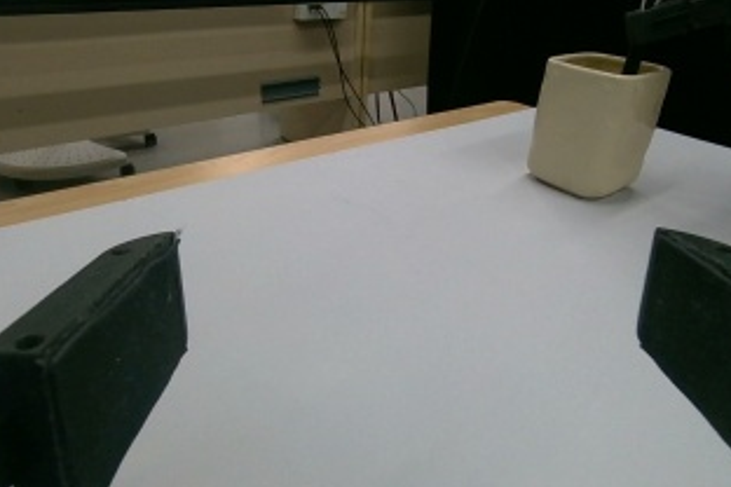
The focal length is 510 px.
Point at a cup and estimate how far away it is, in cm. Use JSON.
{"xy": [598, 101], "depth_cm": 39.9}
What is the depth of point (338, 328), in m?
0.284
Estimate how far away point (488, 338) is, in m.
0.282
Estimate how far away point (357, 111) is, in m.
1.786
